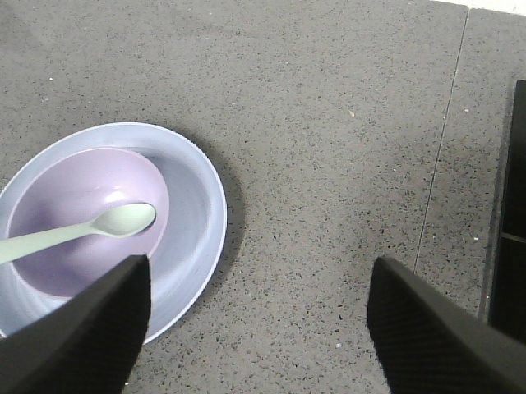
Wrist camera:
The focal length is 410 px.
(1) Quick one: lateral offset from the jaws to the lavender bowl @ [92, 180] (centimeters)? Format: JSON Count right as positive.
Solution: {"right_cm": -15.9}
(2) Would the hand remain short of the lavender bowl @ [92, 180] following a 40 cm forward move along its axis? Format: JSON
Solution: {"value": false}
